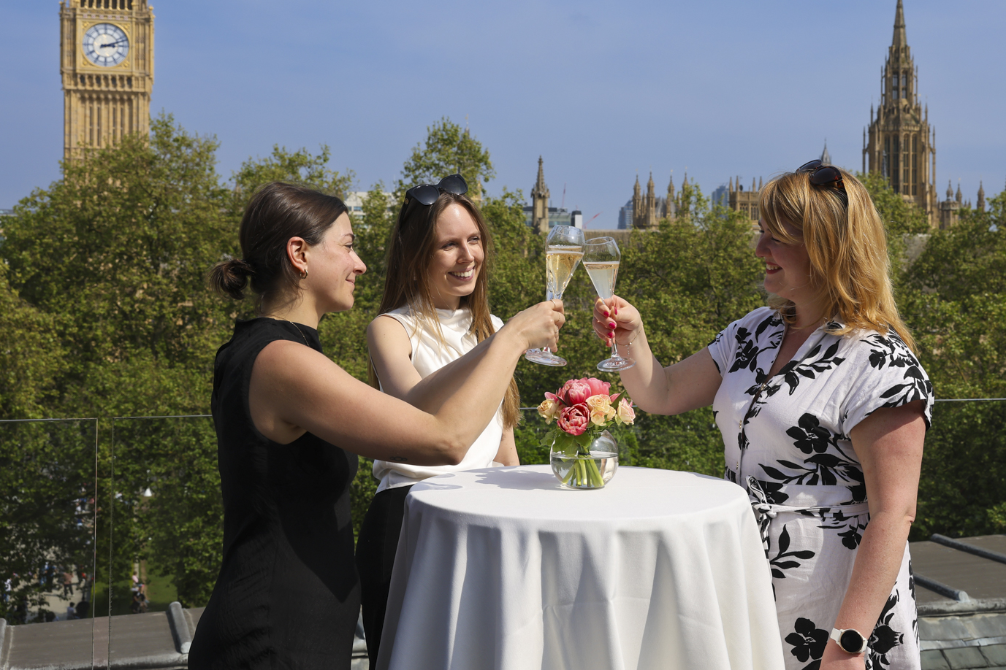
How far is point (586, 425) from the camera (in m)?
2.484
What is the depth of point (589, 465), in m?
2.486
